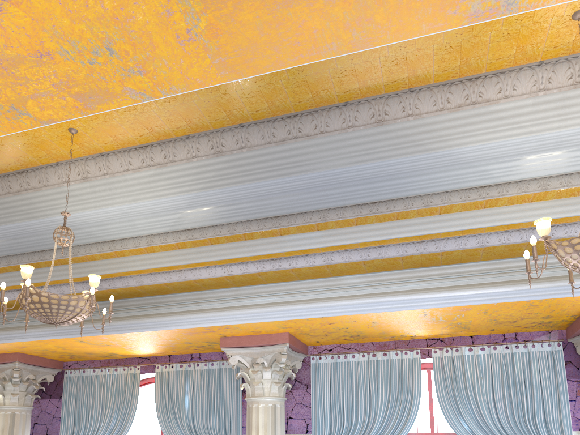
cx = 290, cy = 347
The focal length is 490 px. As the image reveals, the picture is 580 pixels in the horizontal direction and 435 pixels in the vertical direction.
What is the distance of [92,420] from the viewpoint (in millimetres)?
8609

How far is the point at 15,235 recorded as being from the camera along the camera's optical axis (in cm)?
638

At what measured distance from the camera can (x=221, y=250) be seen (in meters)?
5.82

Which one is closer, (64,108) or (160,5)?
(160,5)

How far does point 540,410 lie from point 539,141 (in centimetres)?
363

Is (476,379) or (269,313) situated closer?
(269,313)

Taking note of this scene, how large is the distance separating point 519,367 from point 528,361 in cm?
14

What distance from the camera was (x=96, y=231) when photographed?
6.12 metres

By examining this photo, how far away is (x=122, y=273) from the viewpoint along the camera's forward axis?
6.30 metres

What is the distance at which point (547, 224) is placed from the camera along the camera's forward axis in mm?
3464

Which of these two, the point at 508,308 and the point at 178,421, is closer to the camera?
the point at 508,308

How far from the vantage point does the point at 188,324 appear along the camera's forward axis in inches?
254

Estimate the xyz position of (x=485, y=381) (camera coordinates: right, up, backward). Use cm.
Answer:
(276, -47, -684)

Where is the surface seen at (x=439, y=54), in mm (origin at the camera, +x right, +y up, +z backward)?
(1259, 2470, -4077)

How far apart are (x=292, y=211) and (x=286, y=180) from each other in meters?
0.41

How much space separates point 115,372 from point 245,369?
2939mm

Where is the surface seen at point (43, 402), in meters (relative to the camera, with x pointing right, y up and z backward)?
(-4.66, -1.04, -9.16)

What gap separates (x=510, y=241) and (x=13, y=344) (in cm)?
711

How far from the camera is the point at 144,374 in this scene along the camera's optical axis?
28.4 ft

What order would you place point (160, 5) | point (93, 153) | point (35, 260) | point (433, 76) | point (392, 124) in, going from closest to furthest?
point (160, 5) → point (433, 76) → point (392, 124) → point (93, 153) → point (35, 260)

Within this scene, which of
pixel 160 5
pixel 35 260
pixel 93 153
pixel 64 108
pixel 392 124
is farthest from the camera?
pixel 35 260

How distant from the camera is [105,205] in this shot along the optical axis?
5.68 m

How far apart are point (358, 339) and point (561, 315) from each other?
2.69 m
